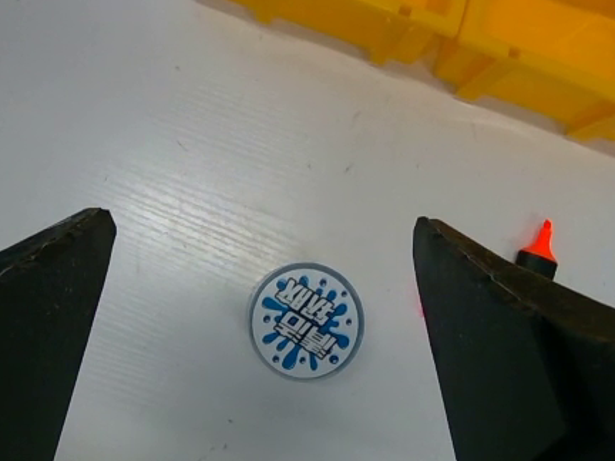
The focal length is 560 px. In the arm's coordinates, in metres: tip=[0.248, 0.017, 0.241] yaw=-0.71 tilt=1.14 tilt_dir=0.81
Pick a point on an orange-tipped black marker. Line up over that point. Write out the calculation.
Orange-tipped black marker: at (535, 258)
Where the gripper would land: (237, 274)
Error right in the picture: about 0.201 m
Error up in the picture: about 0.012 m
Picture right, in the arm's axes = (cos(yaw), sin(yaw)) = (cos(-0.71), sin(-0.71)) = (0.758, -0.652)
Picture up, in the arm's axes = (-sin(yaw), cos(yaw)) = (0.652, 0.758)
Move = error right * picture right + error up * picture up = 0.201 * (0.758, -0.652) + 0.012 * (0.652, 0.758) = (0.160, -0.122) m
Target = tip + move = (0.248, 0.017) + (0.160, -0.122) = (0.408, -0.105) m
Distance to move = sqrt(0.160^2 + (-0.122)^2) = 0.201 m
Lined up before the move (within 0.02 m)? 0.201 >= 0.02, so no
